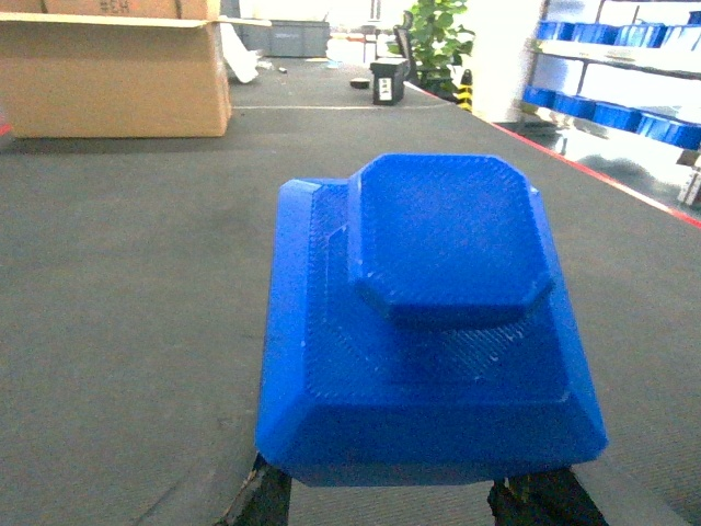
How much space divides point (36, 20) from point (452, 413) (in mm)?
1122

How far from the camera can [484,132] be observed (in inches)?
48.34

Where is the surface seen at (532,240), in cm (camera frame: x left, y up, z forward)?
(-2.5, 0.5, 6.5)

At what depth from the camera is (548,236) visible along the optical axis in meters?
0.07

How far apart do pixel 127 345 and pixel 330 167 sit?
595 mm

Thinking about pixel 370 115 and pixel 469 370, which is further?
pixel 370 115

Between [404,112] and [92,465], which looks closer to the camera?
[92,465]

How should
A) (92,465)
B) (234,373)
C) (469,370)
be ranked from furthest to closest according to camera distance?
1. (234,373)
2. (92,465)
3. (469,370)

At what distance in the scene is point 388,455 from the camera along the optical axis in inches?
2.64

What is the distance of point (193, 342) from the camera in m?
0.43

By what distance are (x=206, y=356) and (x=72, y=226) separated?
1.259 ft

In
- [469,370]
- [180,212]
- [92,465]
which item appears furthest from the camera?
[180,212]

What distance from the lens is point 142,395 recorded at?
0.37 meters

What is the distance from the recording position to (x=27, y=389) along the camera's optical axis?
372 millimetres

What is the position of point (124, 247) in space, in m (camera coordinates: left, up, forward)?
(0.317, 0.037, 0.594)

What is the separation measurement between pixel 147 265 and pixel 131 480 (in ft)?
1.02

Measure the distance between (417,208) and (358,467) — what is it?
4.1 cm

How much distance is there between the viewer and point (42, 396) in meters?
0.37

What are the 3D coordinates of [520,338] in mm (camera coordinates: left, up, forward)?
(-24, -9, 65)

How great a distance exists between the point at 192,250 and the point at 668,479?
21.91 inches

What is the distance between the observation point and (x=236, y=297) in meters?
0.50

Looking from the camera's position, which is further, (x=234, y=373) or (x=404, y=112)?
(x=404, y=112)

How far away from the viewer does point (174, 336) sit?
1.435 feet
